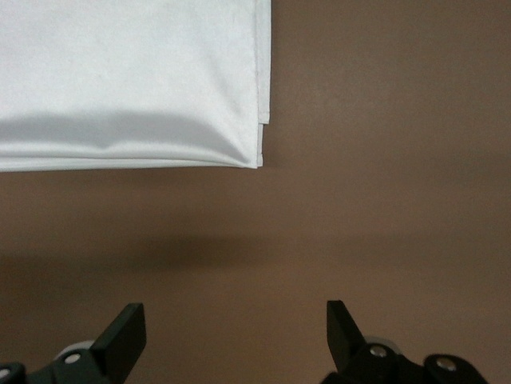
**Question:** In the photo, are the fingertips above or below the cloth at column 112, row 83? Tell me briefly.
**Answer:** The fingertips appear below the cloth at column 112, row 83 in the photo.

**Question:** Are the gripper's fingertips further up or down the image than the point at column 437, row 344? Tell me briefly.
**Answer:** In the image, the gripper's fingertips appear further up.

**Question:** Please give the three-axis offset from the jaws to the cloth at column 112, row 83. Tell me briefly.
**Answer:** About 11.1 centimeters left, 14.1 centimeters up and 11.6 centimeters forward.

